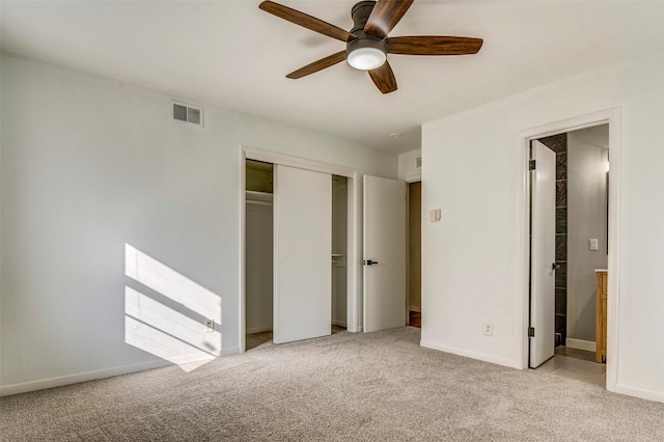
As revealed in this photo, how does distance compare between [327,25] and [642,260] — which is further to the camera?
[642,260]

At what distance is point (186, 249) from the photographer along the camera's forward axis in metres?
3.55

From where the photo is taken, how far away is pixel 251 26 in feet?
7.91

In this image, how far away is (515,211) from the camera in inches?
136

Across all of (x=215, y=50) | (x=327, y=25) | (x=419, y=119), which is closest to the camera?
(x=327, y=25)

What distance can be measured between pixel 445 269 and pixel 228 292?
7.40ft

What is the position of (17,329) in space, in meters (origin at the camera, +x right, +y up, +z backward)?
(-2.28, -0.78, -2.75)

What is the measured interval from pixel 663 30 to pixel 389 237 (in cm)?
335

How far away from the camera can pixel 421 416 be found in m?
2.38

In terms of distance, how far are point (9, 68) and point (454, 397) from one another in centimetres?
400

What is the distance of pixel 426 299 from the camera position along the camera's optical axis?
4195 mm

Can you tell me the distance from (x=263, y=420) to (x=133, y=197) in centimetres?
215

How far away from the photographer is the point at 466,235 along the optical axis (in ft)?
12.6

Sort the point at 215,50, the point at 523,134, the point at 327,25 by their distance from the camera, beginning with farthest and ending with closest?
the point at 523,134 > the point at 215,50 > the point at 327,25

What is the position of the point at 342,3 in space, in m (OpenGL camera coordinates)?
(0.06, 1.24, -2.16)

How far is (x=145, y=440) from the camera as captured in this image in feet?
6.90

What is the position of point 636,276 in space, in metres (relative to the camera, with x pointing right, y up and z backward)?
(2.20, -0.40, -2.74)

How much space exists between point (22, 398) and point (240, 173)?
247 cm

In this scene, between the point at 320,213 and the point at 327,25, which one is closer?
the point at 327,25

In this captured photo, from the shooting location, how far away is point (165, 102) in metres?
3.49

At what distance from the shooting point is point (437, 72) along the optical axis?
3004 millimetres

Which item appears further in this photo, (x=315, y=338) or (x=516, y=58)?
(x=315, y=338)

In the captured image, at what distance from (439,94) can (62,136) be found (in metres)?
3.17
